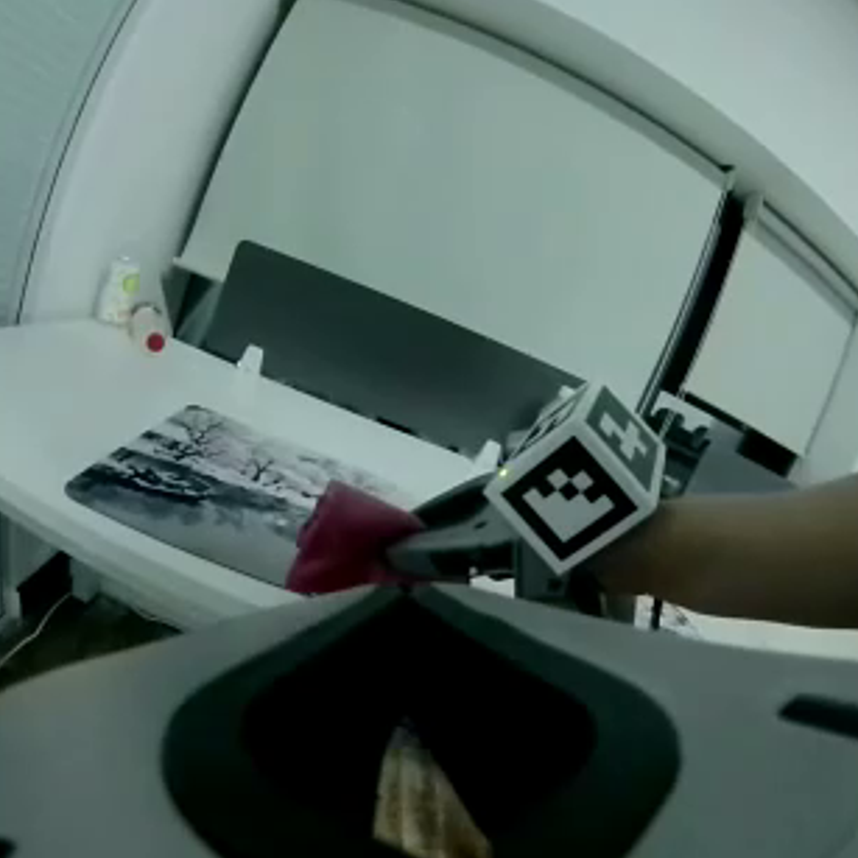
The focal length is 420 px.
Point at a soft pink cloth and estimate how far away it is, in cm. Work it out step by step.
Location: (347, 532)
Edge pixels: (303, 528), (386, 568)
Size in the image = √((386 − 303)² + (568 − 528)²) = 92 px
Actual size ≈ 6.9 cm
Distance from the camera = focal length × actual size ÷ size in the image = 420 × 6.9 ÷ 92 = 31.5 cm
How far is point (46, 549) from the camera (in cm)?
84.6
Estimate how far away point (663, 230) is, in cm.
100.8
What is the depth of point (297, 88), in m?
0.905
